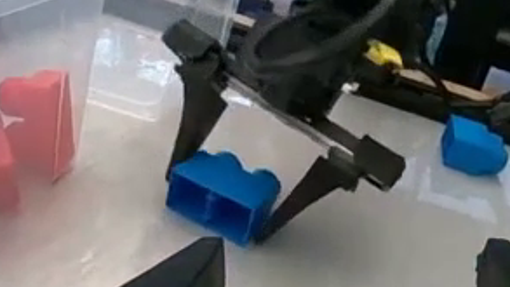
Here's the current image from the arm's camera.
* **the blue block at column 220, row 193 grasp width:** 6.9 centimeters
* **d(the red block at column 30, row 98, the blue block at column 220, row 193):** 12.3 centimeters
